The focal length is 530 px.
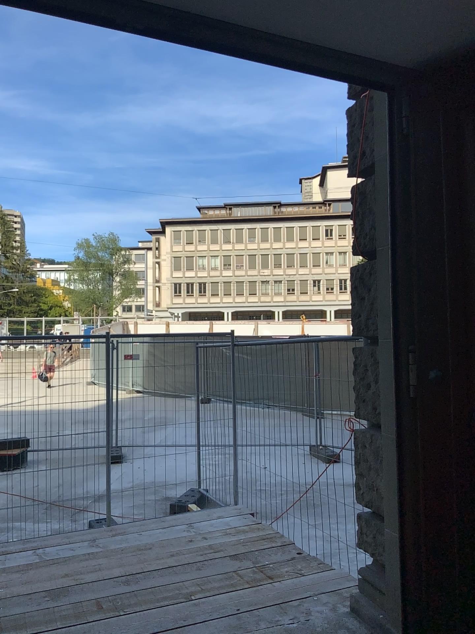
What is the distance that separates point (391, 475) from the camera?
96.3 inches

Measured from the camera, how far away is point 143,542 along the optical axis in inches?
171

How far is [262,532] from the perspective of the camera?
4.50 metres

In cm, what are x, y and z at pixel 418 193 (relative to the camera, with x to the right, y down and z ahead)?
(82, -53, 237)

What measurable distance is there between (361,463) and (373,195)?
158 centimetres

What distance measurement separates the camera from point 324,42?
7.33 ft

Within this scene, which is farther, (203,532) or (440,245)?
(203,532)

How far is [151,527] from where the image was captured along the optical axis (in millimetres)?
4832

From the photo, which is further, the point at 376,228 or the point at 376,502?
the point at 376,502

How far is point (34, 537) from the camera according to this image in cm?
453

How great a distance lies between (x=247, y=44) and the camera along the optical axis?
222 cm

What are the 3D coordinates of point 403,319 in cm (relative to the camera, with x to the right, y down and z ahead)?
(76, 4, 242)

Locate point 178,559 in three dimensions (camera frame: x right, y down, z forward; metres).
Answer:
(-0.44, 1.88, 3.97)

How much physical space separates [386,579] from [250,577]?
4.79 ft

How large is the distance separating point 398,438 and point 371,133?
5.39ft

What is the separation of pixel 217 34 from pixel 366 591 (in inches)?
120

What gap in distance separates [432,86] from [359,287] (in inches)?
48.3

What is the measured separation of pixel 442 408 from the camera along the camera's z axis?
2.26 meters

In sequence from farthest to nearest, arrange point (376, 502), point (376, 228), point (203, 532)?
point (203, 532) > point (376, 502) > point (376, 228)

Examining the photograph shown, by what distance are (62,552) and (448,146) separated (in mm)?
3950

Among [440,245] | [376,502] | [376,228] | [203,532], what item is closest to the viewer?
[440,245]

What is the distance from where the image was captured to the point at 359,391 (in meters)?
3.24

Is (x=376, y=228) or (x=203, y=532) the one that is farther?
(x=203, y=532)
